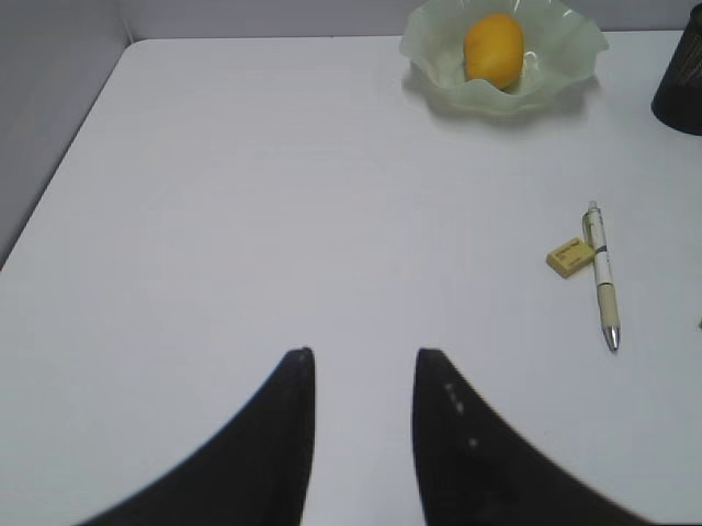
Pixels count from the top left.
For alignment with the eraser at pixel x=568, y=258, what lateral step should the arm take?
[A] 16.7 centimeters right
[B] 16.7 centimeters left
A
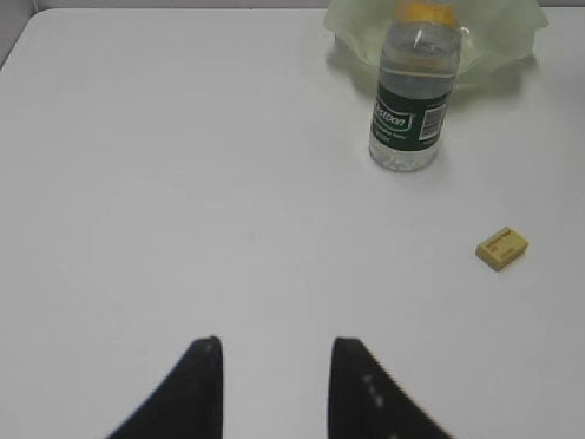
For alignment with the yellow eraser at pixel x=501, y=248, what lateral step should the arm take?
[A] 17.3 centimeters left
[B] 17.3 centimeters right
B
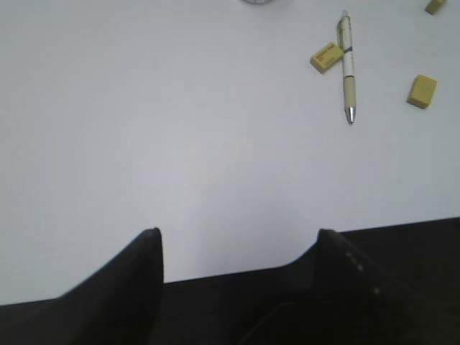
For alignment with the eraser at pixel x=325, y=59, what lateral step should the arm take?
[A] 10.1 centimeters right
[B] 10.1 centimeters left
A
